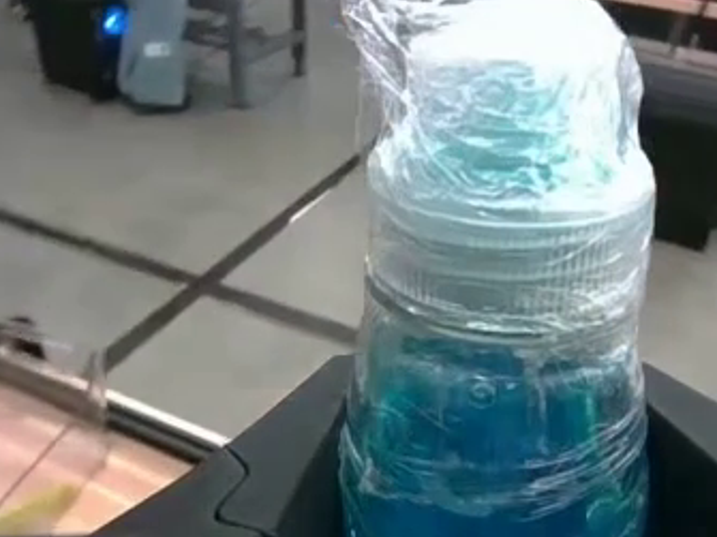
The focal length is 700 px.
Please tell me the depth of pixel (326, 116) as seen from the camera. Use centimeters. roughly 342.4 cm
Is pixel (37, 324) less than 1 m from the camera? no
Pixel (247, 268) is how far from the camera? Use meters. roughly 2.369 m
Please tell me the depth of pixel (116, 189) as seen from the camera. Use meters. roughly 2.779 m
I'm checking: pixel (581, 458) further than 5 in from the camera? no
